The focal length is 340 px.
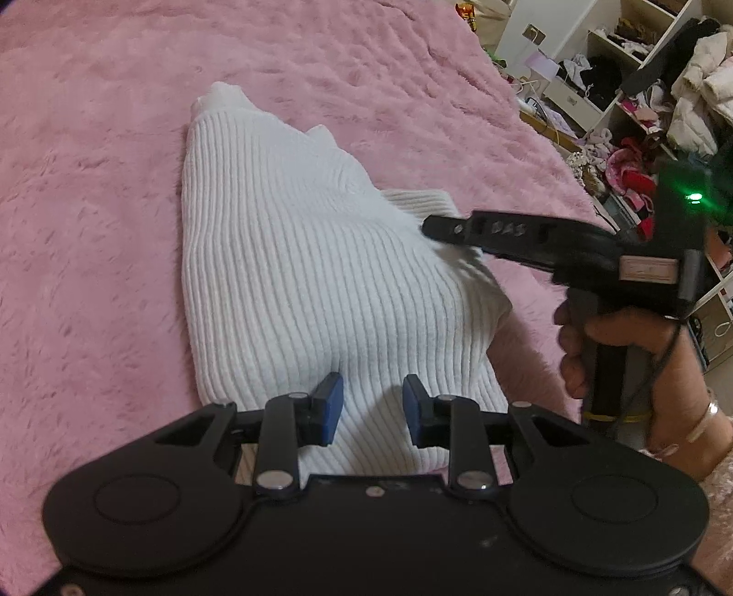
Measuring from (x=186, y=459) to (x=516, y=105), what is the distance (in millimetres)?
889

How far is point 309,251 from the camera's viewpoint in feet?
0.521

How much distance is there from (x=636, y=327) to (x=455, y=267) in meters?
0.103

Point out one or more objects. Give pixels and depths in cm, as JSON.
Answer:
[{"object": "fluffy pink blanket", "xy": [92, 229], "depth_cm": 15.1}, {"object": "white ribbed knit garment", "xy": [294, 257], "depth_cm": 15.5}]

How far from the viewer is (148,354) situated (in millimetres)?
142

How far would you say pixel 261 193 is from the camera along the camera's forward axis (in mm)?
177

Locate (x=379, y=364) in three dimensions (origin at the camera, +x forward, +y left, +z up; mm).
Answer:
(157, 0, -28)

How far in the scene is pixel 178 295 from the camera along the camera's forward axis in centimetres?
16.6

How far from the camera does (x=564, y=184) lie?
0.457 meters

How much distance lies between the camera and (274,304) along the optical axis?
5.64 inches

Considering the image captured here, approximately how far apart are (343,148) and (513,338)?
0.218 metres

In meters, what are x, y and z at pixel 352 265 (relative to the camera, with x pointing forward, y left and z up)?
(0.163, 0.013, 0.018)

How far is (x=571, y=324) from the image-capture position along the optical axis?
17.4 cm

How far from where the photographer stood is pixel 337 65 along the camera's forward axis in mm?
443

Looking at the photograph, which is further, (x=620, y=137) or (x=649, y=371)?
(x=620, y=137)

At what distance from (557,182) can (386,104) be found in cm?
27.7

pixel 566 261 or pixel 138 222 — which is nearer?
pixel 566 261

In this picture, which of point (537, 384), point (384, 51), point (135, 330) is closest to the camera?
point (135, 330)
